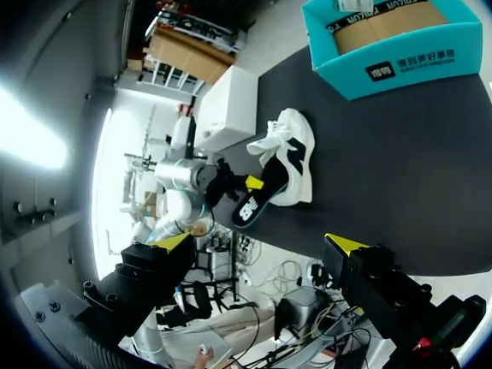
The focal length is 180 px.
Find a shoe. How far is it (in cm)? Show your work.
Pixel: (289, 141)
Edges: (271, 121), (306, 201)
Size in the image = √((306 − 271)² + (201 − 121)²) = 87 px
Physical size ≈ 24.5 cm
Depth = focal length × physical size / size in the image = 180 × 24.5 / 87 = 50.7 cm
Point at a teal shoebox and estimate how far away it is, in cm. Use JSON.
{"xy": [356, 52], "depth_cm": 23.7}
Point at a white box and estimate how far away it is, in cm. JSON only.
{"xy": [227, 112], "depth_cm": 64.6}
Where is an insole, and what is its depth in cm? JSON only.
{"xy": [274, 176], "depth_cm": 46.5}
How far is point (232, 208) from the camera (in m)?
0.802
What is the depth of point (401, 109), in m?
0.291
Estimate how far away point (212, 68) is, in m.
3.157
